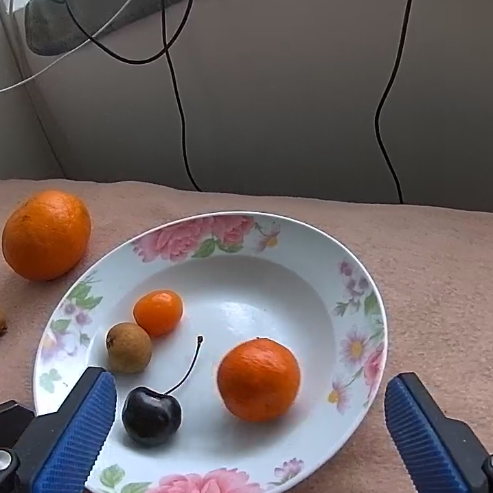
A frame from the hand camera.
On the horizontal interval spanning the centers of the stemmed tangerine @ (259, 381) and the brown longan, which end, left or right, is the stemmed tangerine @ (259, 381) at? Right
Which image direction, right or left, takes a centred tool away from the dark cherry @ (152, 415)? Right
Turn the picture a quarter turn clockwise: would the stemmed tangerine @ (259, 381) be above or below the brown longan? Below
